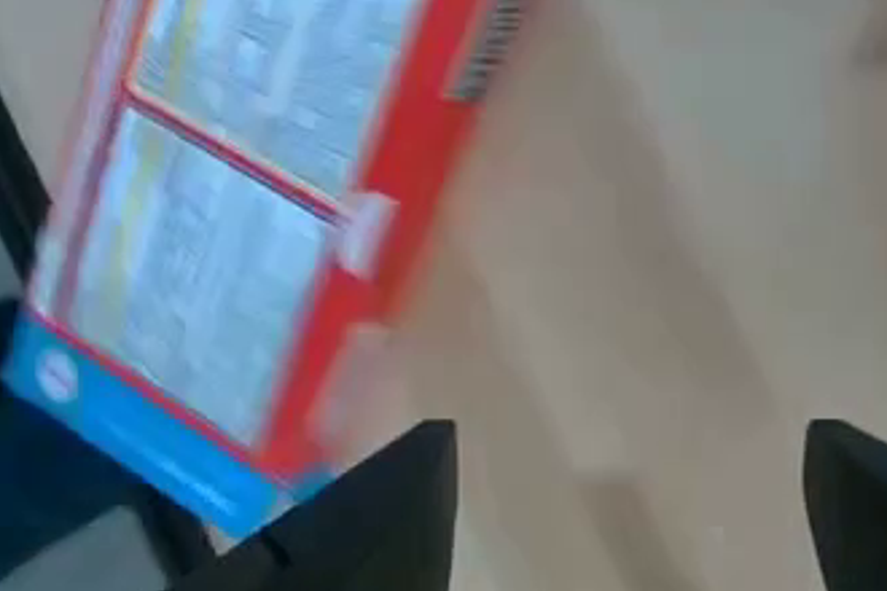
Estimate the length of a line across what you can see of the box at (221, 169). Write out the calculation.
Real size ≈ 7.7 cm
Endpoints: (82, 114), (421, 249)
Size in the image = √((421 − 82)² + (249 − 114)²) = 365 px
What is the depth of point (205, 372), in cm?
18.3
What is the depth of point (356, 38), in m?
0.158
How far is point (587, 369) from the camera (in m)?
0.173
